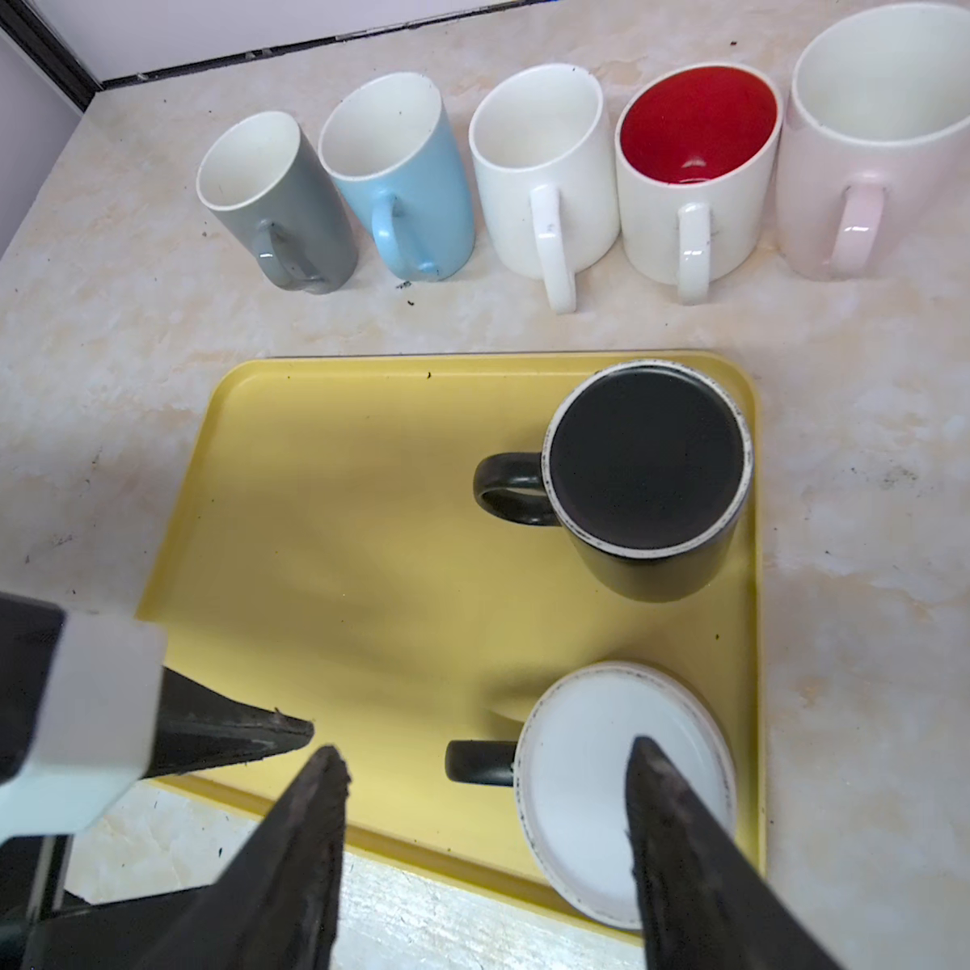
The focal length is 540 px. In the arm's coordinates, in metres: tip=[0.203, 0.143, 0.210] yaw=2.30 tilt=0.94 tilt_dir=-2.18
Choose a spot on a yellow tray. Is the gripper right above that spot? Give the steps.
Yellow tray: at (345, 597)
Spot straight below the gripper: (577, 763)
Gap right in the image ≈ -0.155 m
Gap up in the image ≈ 0.081 m
Image right, in the arm's axes = (cos(yaw), sin(yaw)) = (cos(2.30), sin(2.30)) = (-0.666, 0.746)
Image up, in the arm's axes = (-sin(yaw), cos(yaw)) = (-0.746, -0.666)
Move = gap right * image right + gap up * image up = -0.155 * (-0.666, 0.746) + 0.081 * (-0.746, -0.666) = (0.043, -0.170) m
Target = tip + move = (0.203, 0.143) + (0.043, -0.170) = (0.246, -0.027) m
Distance to move = sqrt(0.043^2 + (-0.170)^2) = 0.175 m
Lined up (within 0.02 m)? 0.175 >= 0.02, so no
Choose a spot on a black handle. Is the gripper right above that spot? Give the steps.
Black handle: at (507, 473)
Spot straight below the gripper: (577, 763)
Gap right in the image ≈ -0.028 m
Gap up in the image ≈ 0.110 m
Image right, in the arm's axes = (cos(yaw), sin(yaw)) = (cos(2.30), sin(2.30)) = (-0.666, 0.746)
Image up, in the arm's axes = (-sin(yaw), cos(yaw)) = (-0.746, -0.666)
Move = gap right * image right + gap up * image up = -0.028 * (-0.666, 0.746) + 0.110 * (-0.746, -0.666) = (-0.063, -0.094) m
Target = tip + move = (0.203, 0.143) + (-0.063, -0.094) = (0.140, 0.049) m
Distance to move = sqrt((-0.063)^2 + (-0.094)^2) = 0.113 m
Lined up (within 0.02 m)? 0.113 >= 0.02, so no
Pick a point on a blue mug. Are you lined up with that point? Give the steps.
Blue mug: at (420, 200)
Spot straight below the gripper: (577, 763)
Gap right in the image ≈ -0.080 m
Gap up in the image ≈ 0.285 m
Image right, in the arm's axes = (cos(yaw), sin(yaw)) = (cos(2.30), sin(2.30)) = (-0.666, 0.746)
Image up, in the arm's axes = (-sin(yaw), cos(yaw)) = (-0.746, -0.666)
Move = gap right * image right + gap up * image up = -0.080 * (-0.666, 0.746) + 0.285 * (-0.746, -0.666) = (-0.159, -0.249) m
Target = tip + move = (0.203, 0.143) + (-0.159, -0.249) = (0.044, -0.106) m
Distance to move = sqrt((-0.159)^2 + (-0.249)^2) = 0.295 m
Lined up (within 0.02 m)? 0.295 >= 0.02, so no
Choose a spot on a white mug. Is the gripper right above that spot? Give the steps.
White mug: at (539, 132)
Spot straight below the gripper: (577, 763)
Gap right in the image ≈ -0.008 m
Gap up in the image ≈ 0.339 m
Image right, in the arm's axes = (cos(yaw), sin(yaw)) = (cos(2.30), sin(2.30)) = (-0.666, 0.746)
Image up, in the arm's axes = (-sin(yaw), cos(yaw)) = (-0.746, -0.666)
Move = gap right * image right + gap up * image up = -0.008 * (-0.666, 0.746) + 0.339 * (-0.746, -0.666) = (-0.248, -0.232) m
Target = tip + move = (0.203, 0.143) + (-0.248, -0.232) = (-0.045, -0.089) m
Distance to move = sqrt((-0.248)^2 + (-0.232)^2) = 0.340 m
Lined up (within 0.02 m)? 0.340 >= 0.02, so no
